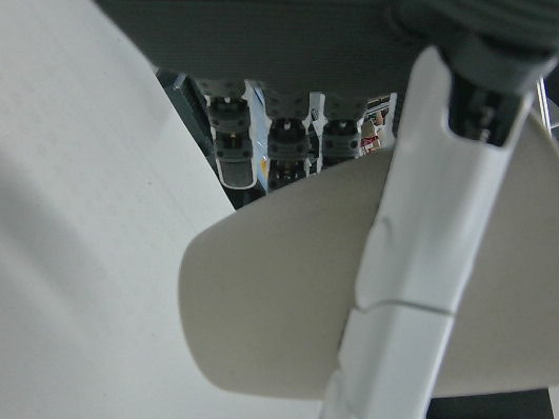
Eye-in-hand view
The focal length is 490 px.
Of the two, the spot at x=291, y=344 and the spot at x=411, y=388, the farther is the spot at x=291, y=344.
The camera sees the spot at x=138, y=74 at a depth of 472 mm.
In this image, the depth of the spot at x=461, y=208 is roughly 72 mm.
